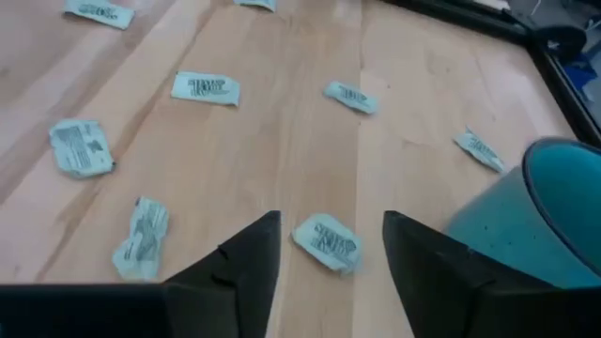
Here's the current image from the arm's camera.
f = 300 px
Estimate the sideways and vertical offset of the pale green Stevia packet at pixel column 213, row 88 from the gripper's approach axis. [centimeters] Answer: Left 9.5 cm and up 2.8 cm
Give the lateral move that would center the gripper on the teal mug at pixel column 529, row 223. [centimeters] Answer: Right 11.8 cm
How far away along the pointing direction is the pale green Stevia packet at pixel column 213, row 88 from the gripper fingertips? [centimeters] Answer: 20.2 cm
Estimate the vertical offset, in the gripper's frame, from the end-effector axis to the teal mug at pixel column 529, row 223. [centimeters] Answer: Down 3.2 cm
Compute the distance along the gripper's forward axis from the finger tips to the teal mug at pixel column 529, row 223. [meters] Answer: 0.053 m
